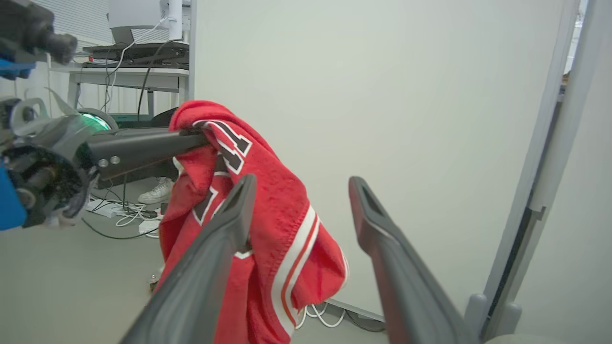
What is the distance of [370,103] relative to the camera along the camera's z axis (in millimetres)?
605

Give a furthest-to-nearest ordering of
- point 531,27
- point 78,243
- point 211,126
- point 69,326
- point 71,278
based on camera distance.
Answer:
point 78,243, point 71,278, point 69,326, point 531,27, point 211,126

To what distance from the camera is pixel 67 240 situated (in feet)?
3.28

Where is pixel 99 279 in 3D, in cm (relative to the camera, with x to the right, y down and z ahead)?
(-73.7, 39.2, 81.6)

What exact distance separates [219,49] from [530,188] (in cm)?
91.7

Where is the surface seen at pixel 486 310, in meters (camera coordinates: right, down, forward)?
(0.484, 0.372, 0.598)

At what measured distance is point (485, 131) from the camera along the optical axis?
1.734ft

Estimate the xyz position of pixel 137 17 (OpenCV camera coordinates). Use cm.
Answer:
(-74.9, -69.6, 102.2)

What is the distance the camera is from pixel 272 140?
0.72 meters

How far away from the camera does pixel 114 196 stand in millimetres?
1473

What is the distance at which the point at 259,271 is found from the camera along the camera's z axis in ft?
0.51

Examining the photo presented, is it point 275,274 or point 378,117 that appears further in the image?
point 378,117

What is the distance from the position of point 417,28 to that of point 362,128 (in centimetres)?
26.0

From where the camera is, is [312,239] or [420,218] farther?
[420,218]

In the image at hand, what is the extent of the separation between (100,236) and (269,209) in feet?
4.36

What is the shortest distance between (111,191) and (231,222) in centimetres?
193.2

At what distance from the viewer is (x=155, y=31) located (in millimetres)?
1016

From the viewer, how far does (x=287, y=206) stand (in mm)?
156

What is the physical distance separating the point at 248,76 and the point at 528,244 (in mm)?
865

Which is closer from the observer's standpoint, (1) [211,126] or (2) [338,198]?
(1) [211,126]

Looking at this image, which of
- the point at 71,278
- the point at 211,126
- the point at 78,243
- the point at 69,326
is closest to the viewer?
the point at 211,126

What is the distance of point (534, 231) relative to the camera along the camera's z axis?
0.53m

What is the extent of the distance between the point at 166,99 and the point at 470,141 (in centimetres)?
230.9
